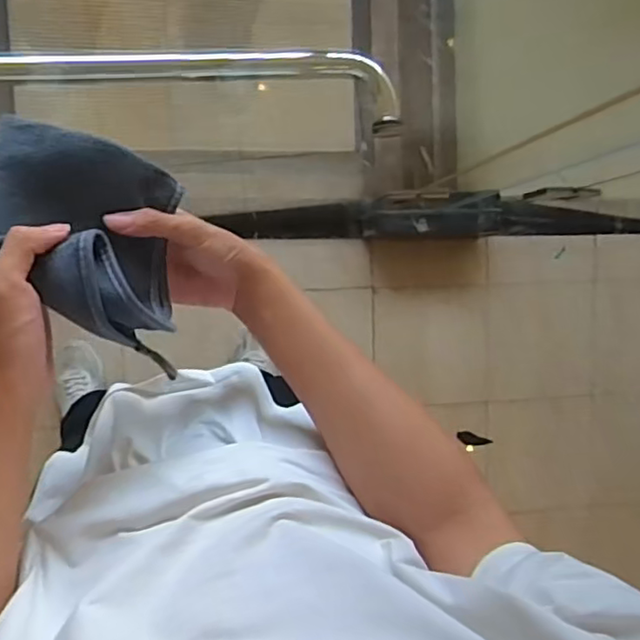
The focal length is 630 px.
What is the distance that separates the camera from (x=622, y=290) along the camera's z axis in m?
1.556

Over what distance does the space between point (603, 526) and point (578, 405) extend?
0.935ft

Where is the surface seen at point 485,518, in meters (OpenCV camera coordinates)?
(0.104, 0.125, 0.396)

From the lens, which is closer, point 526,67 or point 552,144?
point 552,144

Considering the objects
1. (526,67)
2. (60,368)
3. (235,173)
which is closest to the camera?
(60,368)

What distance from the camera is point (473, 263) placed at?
1.513m

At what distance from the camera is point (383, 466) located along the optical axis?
0.429 m

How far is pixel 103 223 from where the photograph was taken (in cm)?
41.2

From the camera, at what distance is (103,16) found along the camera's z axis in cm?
133.4

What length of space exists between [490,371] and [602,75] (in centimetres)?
82.4

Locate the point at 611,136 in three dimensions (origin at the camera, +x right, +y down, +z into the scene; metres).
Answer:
(0.551, -0.345, 1.234)

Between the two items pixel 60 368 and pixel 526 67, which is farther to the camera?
pixel 526 67

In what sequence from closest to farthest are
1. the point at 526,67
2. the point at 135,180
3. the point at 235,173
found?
1. the point at 135,180
2. the point at 235,173
3. the point at 526,67

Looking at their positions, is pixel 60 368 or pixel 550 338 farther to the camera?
pixel 550 338

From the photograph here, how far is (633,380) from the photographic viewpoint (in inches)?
58.92

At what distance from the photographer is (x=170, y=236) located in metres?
0.435

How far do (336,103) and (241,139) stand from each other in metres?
0.220

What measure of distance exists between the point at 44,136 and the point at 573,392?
1391mm

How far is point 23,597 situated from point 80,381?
99.7 cm

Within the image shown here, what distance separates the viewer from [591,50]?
1684 millimetres

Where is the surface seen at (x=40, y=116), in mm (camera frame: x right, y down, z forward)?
(-594, -432, 1345)

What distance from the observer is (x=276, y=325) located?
0.477 m

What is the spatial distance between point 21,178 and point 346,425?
10.44 inches
